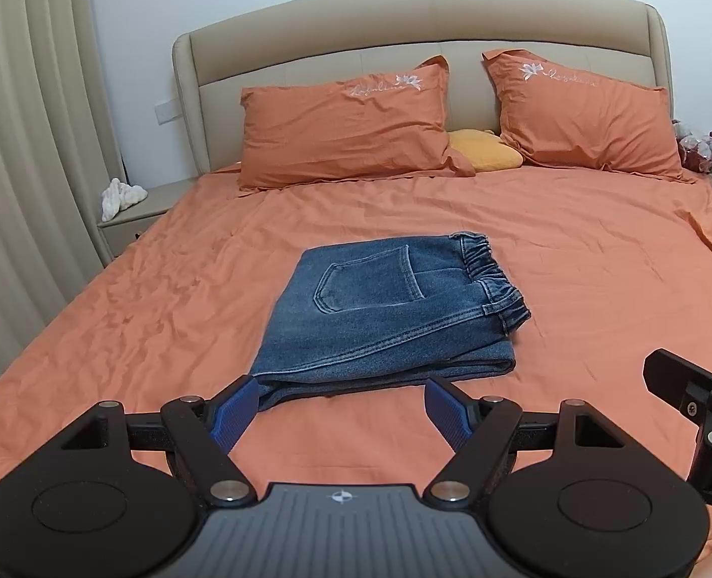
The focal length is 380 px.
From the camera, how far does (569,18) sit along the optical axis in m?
0.842

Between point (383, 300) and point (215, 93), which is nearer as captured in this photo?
point (383, 300)

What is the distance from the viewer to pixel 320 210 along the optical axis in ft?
2.756

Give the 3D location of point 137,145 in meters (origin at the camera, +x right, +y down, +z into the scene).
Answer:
(-0.959, -0.634, 1.323)

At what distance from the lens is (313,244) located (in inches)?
27.43

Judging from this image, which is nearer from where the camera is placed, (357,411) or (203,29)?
(357,411)

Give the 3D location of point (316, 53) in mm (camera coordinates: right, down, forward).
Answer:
(-131, -799, 1057)

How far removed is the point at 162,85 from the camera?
1.163 meters

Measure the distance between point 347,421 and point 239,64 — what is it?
1.251 m

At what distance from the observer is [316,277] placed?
0.524m

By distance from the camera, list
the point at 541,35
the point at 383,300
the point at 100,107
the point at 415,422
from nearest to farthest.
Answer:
the point at 415,422 → the point at 383,300 → the point at 541,35 → the point at 100,107

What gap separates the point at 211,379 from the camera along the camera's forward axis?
443 mm

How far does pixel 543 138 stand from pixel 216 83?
112.1cm

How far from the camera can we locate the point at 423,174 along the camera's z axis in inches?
36.64

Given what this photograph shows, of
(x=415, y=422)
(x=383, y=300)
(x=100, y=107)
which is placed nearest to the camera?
(x=415, y=422)

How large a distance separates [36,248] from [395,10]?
141.2 centimetres

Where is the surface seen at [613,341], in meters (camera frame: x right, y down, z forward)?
(0.341, 0.069, 0.397)

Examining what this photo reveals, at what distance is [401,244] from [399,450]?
305mm

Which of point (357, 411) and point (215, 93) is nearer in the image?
point (357, 411)

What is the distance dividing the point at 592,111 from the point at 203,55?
1.313 meters

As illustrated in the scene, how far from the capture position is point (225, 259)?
69.3 cm

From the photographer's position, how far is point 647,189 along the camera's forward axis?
0.710 metres

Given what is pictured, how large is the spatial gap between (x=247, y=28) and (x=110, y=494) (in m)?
1.396
